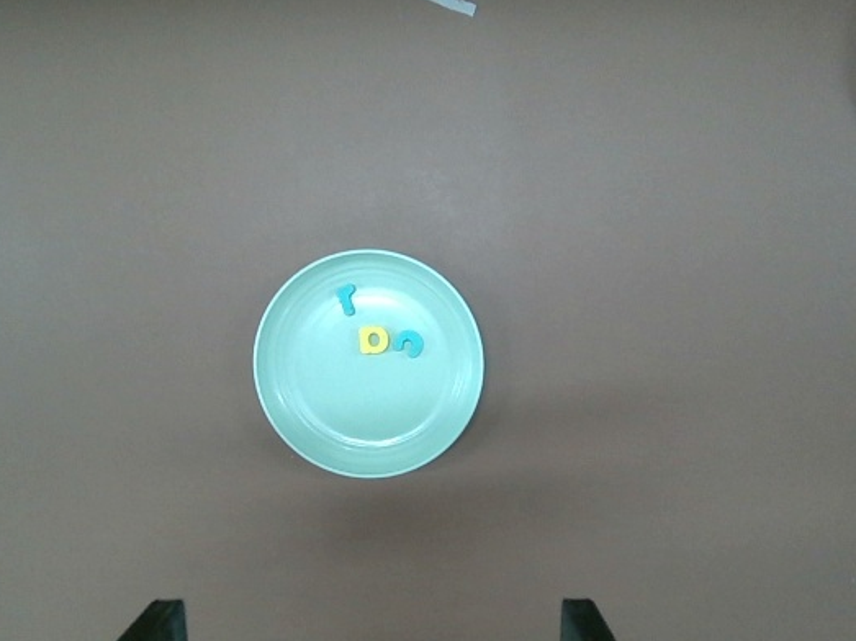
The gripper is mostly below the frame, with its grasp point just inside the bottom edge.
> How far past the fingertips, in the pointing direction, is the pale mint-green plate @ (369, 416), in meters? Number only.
0.404
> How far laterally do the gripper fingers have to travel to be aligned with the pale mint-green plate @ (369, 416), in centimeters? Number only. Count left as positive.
3.2
